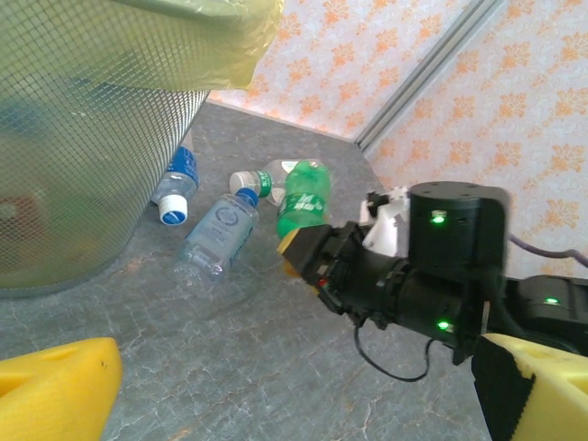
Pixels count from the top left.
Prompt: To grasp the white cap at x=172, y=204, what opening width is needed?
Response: 2.9 cm

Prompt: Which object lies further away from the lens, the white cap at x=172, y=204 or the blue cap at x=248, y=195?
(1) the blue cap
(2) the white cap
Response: (1) the blue cap

